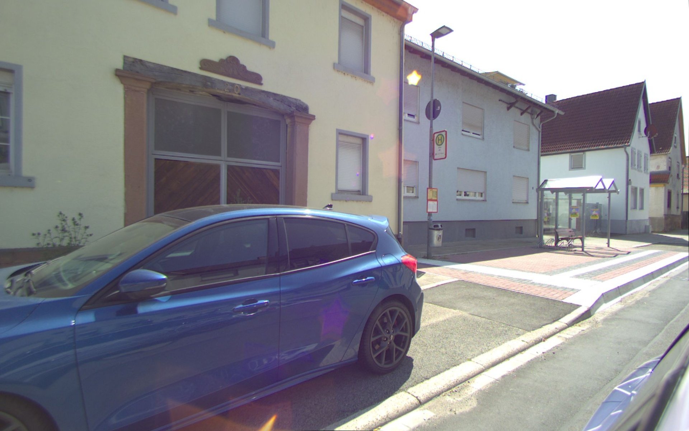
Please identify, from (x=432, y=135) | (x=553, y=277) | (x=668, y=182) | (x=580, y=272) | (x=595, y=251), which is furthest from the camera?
(x=668, y=182)

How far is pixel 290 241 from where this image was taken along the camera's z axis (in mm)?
2645

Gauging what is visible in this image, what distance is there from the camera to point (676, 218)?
3365cm

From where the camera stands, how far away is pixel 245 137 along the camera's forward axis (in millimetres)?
7363

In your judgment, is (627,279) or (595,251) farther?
(595,251)

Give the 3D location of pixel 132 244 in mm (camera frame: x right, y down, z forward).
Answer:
(-1284, 196, 2211)

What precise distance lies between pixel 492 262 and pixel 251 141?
6.73 m

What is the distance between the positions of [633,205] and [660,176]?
12.6 metres

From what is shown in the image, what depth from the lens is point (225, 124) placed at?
7144 mm

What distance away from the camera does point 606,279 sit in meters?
7.14

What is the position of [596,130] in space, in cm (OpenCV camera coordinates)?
(1858, -560, 2580)

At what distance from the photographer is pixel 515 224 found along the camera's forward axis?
18.1 meters

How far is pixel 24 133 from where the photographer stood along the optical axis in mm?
4971

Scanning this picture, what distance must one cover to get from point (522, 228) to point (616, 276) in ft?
40.2

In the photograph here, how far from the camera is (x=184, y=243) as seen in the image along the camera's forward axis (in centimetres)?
224

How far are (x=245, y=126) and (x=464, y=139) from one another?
10834 millimetres

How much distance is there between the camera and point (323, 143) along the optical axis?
827cm

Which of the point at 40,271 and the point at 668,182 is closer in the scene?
the point at 40,271

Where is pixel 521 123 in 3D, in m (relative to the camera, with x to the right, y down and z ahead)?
(9.50, -4.40, 18.60)

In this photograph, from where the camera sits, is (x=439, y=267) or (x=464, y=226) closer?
(x=439, y=267)

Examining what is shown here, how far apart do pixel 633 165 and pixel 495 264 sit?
73.4 ft

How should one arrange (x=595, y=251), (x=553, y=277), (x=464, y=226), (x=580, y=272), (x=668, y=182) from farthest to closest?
1. (x=668, y=182)
2. (x=464, y=226)
3. (x=595, y=251)
4. (x=580, y=272)
5. (x=553, y=277)

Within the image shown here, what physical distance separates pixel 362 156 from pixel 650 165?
29415mm
